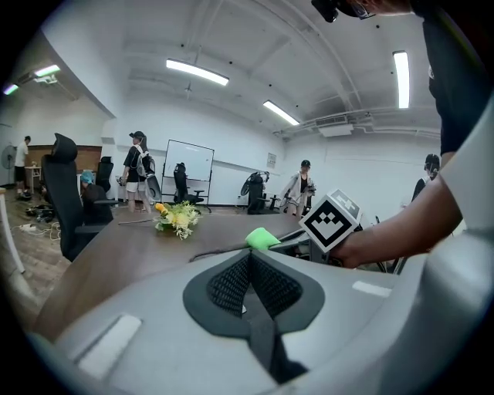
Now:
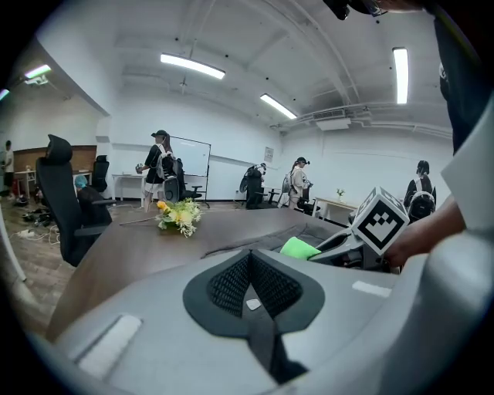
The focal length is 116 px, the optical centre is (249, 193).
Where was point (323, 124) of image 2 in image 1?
[325, 130]
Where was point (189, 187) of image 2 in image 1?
[191, 191]
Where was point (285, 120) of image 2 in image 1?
[288, 127]
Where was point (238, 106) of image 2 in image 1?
[242, 112]
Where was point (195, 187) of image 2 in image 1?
[197, 192]
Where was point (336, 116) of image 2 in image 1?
[339, 122]
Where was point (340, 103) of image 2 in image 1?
[343, 109]
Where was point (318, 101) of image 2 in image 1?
[320, 107]
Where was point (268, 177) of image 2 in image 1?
[270, 183]
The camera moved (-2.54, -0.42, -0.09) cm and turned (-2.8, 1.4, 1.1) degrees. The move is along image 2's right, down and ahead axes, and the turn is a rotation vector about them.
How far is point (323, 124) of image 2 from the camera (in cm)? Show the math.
Match in image 1: (325, 130)
Lens distortion: too large to triangulate
Depth ≈ 270.4 cm
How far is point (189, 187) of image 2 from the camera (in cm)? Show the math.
Match in image 1: (191, 191)
Lens distortion: small
Corrected for the turn = (191, 191) rotated by (2.8, -1.4, -1.1) degrees = (187, 186)
Parallax in x = 187 - 189 = -2 px, too small to triangulate
Depth ≈ 295.4 cm
